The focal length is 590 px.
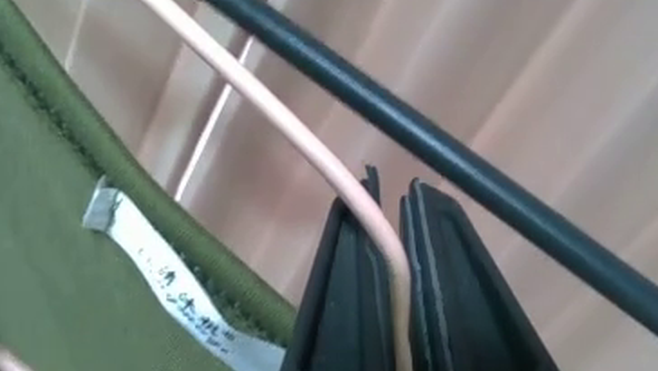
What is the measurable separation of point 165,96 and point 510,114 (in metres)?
0.350

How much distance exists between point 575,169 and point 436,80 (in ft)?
0.467

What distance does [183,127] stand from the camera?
2.066 feet

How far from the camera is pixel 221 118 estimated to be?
0.608 meters

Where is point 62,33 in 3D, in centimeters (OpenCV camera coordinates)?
(-28.7, -16.3, 65.2)

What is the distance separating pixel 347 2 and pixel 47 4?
1.123ft

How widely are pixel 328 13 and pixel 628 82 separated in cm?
25.2

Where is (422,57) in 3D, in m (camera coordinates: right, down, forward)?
(0.080, -0.109, 0.508)

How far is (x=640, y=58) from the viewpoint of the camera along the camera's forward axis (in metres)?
0.440

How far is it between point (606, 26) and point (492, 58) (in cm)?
8.7

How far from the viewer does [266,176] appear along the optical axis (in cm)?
60.8

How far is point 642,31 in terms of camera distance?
432mm

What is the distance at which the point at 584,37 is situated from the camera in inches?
17.62

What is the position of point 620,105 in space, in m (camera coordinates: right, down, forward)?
(0.232, -0.063, 0.461)

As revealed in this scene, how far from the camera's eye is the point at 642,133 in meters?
0.463

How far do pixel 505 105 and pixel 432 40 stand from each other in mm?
81

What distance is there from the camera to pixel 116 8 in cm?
61.0

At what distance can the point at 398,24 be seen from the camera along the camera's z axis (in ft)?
1.662
